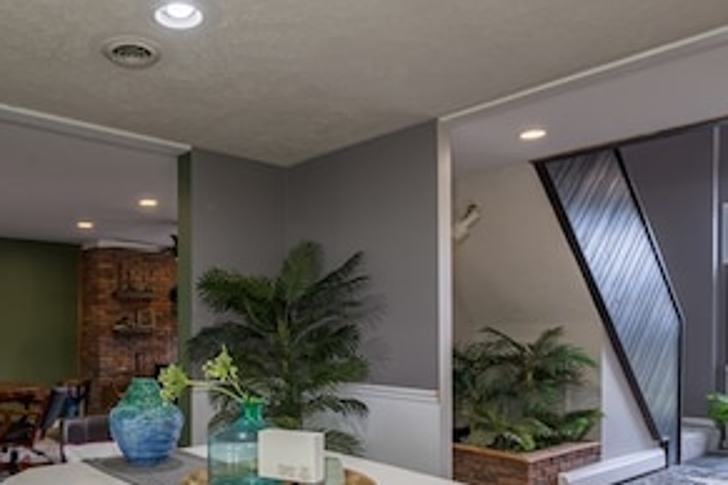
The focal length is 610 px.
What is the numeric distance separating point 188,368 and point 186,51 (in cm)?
199

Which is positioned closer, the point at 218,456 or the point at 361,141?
the point at 218,456

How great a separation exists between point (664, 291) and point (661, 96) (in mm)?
3349

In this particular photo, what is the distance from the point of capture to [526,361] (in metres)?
5.12

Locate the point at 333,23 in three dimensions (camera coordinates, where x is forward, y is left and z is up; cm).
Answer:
(246, 15, 80)

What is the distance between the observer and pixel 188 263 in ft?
12.3

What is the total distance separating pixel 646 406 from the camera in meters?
5.80

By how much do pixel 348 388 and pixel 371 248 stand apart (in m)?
0.89

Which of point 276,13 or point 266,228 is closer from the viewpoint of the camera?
point 276,13

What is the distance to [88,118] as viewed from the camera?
3.18 m

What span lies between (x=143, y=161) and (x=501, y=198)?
265 cm

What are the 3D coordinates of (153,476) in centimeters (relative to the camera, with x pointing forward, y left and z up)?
(166, 62, -69)

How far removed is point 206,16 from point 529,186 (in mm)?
3084

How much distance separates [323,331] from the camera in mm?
3825

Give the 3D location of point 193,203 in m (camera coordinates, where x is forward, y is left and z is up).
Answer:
(3.80, 1.10, 0.24)

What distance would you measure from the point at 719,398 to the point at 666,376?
0.90 m

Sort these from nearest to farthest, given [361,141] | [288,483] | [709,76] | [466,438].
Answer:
[288,483], [709,76], [361,141], [466,438]

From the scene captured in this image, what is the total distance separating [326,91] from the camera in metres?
3.10

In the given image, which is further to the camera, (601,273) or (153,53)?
(601,273)

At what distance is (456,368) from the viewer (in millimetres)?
5190

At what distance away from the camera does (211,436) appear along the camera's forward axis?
1.49 meters

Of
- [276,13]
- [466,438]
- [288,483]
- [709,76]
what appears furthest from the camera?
[466,438]

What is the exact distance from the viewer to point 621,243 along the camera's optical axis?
5602 mm
